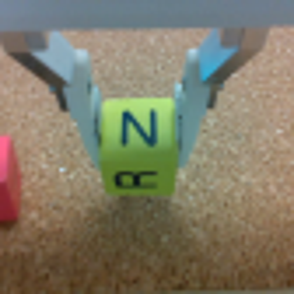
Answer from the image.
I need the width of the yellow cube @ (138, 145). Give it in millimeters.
38
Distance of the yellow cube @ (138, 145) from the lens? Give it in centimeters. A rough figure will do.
19
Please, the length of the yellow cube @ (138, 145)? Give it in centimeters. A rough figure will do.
6
